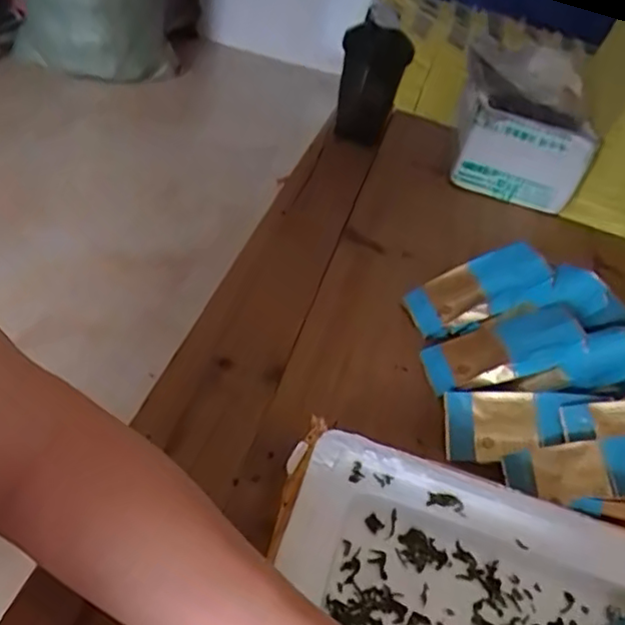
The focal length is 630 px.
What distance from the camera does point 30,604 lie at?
331 mm

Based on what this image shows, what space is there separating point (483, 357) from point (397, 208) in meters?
0.444

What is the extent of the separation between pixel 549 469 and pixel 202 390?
0.253 m

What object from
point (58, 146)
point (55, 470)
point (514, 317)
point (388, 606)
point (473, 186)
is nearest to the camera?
point (55, 470)

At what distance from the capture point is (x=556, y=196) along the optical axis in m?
0.804

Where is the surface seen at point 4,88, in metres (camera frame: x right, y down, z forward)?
(-0.909, -0.661, 1.866)

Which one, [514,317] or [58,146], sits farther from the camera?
[58,146]

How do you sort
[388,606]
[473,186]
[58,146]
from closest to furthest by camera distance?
1. [388,606]
2. [473,186]
3. [58,146]

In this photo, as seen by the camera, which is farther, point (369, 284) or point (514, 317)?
point (369, 284)

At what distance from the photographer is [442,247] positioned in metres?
0.901

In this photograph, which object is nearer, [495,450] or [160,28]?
[495,450]

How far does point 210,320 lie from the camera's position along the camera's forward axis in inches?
19.91

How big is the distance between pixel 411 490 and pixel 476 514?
0.135ft

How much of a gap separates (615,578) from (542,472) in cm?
8.3

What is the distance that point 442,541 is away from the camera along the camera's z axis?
1.260ft

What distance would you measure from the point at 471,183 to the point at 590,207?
156 mm

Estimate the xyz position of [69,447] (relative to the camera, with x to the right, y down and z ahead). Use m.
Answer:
(-0.114, 0.063, 0.297)

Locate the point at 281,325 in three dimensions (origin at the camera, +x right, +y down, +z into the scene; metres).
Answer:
(-0.025, 0.010, 0.508)

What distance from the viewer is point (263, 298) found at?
1.709ft

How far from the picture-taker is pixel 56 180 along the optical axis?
1.749 metres

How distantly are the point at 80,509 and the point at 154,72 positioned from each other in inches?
72.56

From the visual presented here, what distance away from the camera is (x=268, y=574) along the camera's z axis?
28.3cm

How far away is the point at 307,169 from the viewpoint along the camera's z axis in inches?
29.58
